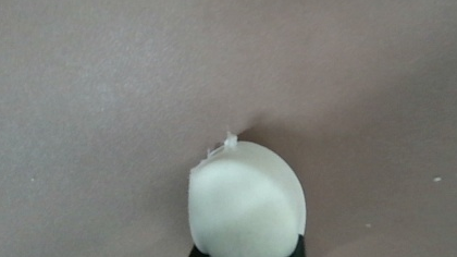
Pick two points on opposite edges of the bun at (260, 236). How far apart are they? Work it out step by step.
Real size ≈ 3.8 cm
Edge pixels: (192, 236), (301, 236)
Size in pixels = 301 − 192 = 109 px
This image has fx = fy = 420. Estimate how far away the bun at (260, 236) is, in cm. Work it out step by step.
Depth = focal length × real size / size in pixels = 420 × 3.8 / 109 = 14.6 cm
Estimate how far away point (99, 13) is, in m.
0.16
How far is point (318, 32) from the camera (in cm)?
15.5
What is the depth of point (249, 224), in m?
0.14
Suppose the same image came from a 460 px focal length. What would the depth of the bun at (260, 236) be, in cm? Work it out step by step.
Depth = focal length × real size / size in pixels = 460 × 3.8 / 109 = 16.0 cm
